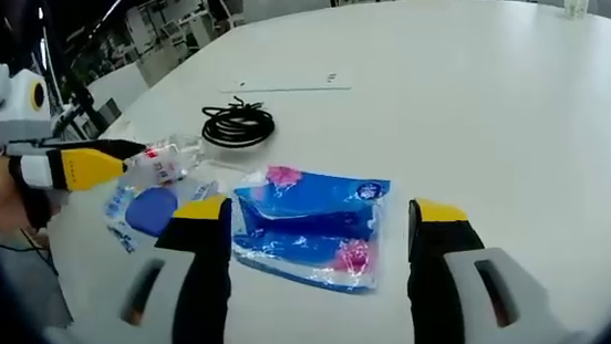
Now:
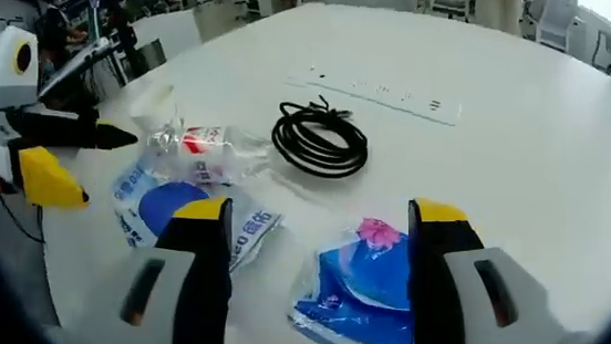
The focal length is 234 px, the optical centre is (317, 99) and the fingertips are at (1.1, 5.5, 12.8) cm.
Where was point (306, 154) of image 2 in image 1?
[226, 136]
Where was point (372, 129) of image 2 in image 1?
[280, 110]
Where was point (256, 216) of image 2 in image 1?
[200, 189]
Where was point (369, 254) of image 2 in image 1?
[277, 192]
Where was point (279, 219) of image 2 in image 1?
[214, 185]
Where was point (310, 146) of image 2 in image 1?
[228, 130]
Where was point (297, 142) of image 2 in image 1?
[219, 131]
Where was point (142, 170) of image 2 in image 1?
[122, 189]
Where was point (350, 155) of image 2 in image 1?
[260, 130]
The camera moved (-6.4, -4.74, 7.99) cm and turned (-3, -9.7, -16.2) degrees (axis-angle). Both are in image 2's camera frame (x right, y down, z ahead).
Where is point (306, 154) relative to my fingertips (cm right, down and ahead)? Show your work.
Same point in image 1: (226, 136)
Lens distortion: small
Corrected for the turn = (226, 136) rotated by (3, 9.7, 16.2) degrees = (264, 102)
Shift in y = 102 - 154 = -52 px
Pixels from centre = 102 - 99 = 3 px
Depth = (focal length * move down - pixels from centre * move ahead) / shift = (234 * (-4.74) - 3 * 7.99) / (-52) = (-1109.16 - 23.97) / (-52) = -1133.13 / (-52) = 21.8 cm
Right of the camera = (x - centre x) * depth / focal length = (306 - 317) * 21.8 / 234 = -1.0 cm
Down from the camera = (y - centre y) * depth / focal length = (154 - 99) * 21.8 / 234 = 5.1 cm
Offset = (right, down, depth) - fingertips = (-1.0, 5.1, 21.8) - (1.1, 5.5, 12.8) = (-2.1, -0.4, 9.0) cm
Between the fingers? no
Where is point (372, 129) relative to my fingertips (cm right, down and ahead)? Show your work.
Same point in image 1: (280, 110)
Lens distortion: small
Corrected for the turn = (280, 110) rotated by (3, 9.7, 16.2) degrees = (320, 93)
Shift in x = 320 - 372 = -52 px
Pixels from centre = 320 - 317 = 3 px
Depth = (focal length * move right - pixels from centre * move ahead) / shift = (234 * (-6.4) - 3 * 7.99) / (-52) = (-1497.6 - 23.97) / (-52) = -1521.57 / (-52) = 29.3 cm
Right of the camera ≈ 7.1 cm
Down from the camera ≈ 3.9 cm
Offset = (right, down, depth) - fingertips = (7.1, 3.9, 29.3) - (1.1, 5.5, 12.8) = (6.0, -1.6, 16.5) cm
Between the fingers? no
